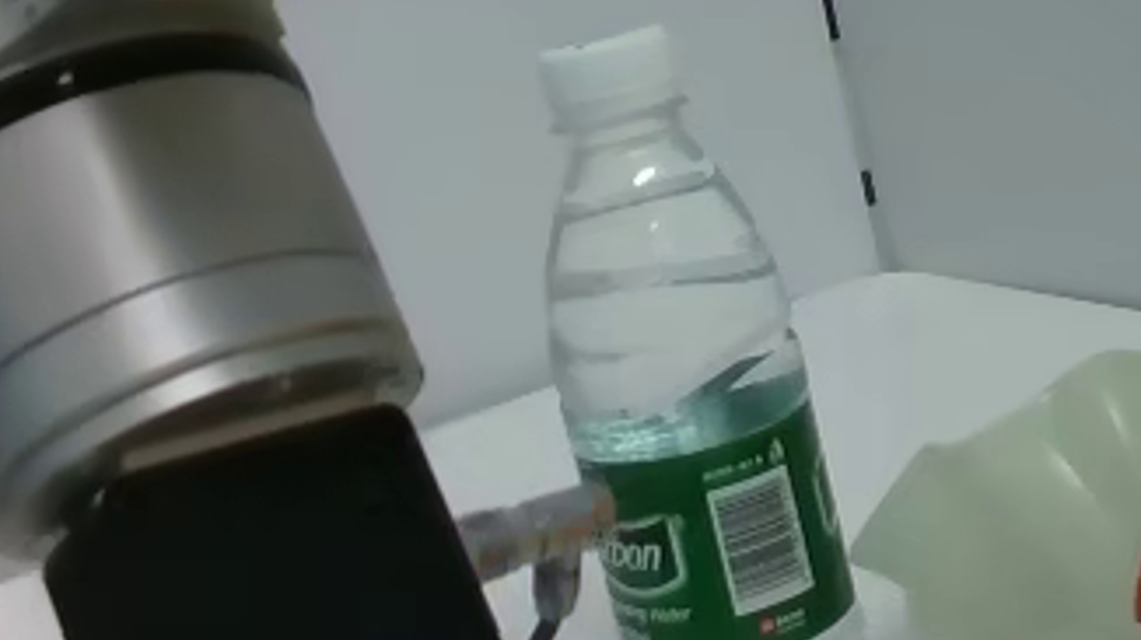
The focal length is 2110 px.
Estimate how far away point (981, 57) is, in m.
0.884
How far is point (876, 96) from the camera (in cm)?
96.4
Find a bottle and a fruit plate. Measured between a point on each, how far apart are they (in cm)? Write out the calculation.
Bottle: pixel (680, 372), depth ~ 49.7 cm
Fruit plate: pixel (1013, 529), depth ~ 53.4 cm
Difference across the image ~ 9.2 cm
Depth difference = 53.4 - 49.7 = 3.7 cm
Total distance = sqrt(difference across the image**2 + depth difference**2) = sqrt(9.2**2 + 3.7**2) = 9.9 cm
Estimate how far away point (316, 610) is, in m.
0.269
